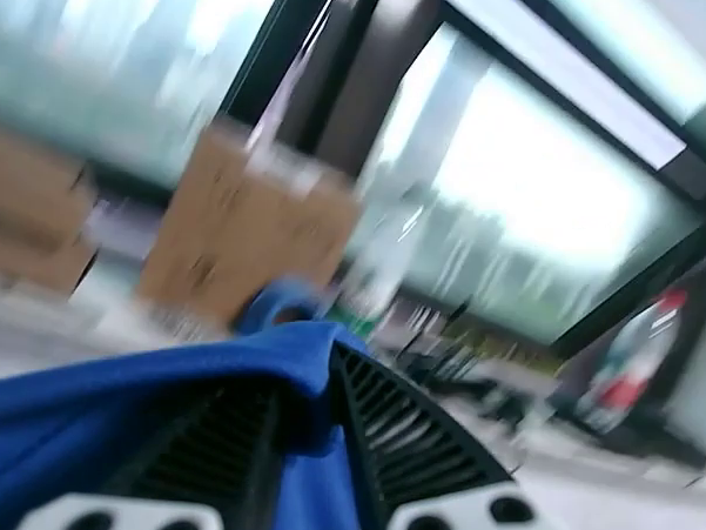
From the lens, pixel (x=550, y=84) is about 76.3 centimetres away.
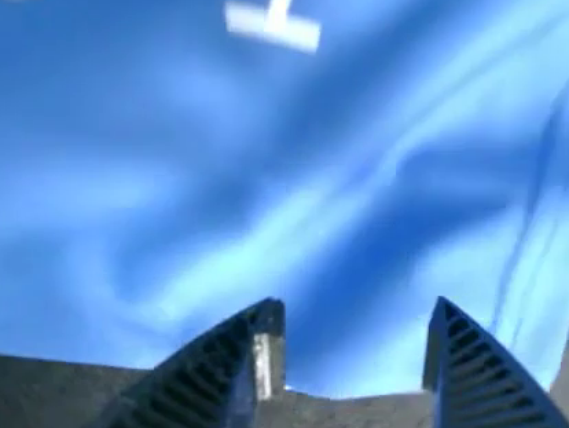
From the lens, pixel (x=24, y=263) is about 18.7 centimetres away.
